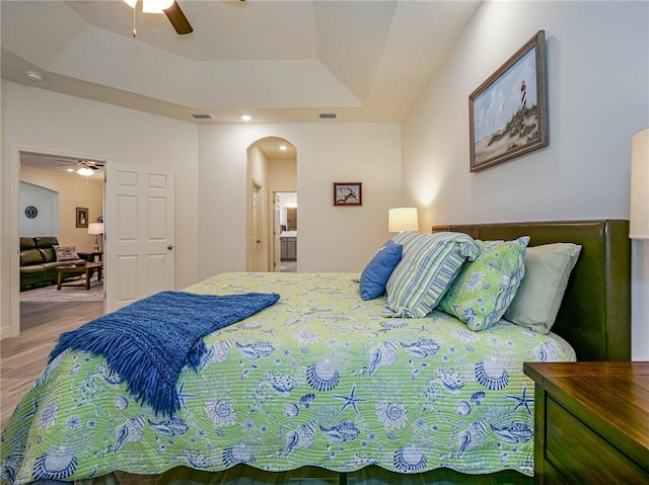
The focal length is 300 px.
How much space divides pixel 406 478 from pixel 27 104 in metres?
4.97

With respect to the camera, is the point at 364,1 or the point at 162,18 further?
the point at 162,18

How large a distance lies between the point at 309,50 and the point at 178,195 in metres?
2.67

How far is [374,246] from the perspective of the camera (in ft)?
14.5

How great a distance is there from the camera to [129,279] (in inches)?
158

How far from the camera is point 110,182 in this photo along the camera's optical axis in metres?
3.86

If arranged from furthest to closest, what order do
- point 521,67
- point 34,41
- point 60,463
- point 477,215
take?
point 34,41 > point 477,215 > point 521,67 > point 60,463

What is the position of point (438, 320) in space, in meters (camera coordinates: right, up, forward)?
(0.50, -0.34, 1.32)

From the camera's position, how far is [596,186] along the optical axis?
1.28m

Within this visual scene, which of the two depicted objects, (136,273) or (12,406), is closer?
(12,406)

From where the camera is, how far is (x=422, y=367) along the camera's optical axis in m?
1.08

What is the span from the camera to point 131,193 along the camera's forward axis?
402 centimetres

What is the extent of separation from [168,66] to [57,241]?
20.0ft

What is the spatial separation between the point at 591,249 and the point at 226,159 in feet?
14.1

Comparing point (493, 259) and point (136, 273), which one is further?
point (136, 273)

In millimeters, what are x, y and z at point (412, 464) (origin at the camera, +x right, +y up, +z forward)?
(316, -799, 1079)

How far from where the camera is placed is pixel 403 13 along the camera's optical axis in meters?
2.28

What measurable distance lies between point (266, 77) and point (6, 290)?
375 cm

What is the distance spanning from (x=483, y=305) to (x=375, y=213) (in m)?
3.27

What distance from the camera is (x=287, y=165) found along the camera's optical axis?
22.3ft

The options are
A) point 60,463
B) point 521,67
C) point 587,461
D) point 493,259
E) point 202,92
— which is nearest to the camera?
point 587,461

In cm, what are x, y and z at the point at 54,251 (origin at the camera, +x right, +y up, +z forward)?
(-619, -21, 687)

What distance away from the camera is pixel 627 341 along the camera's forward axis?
1.13 m
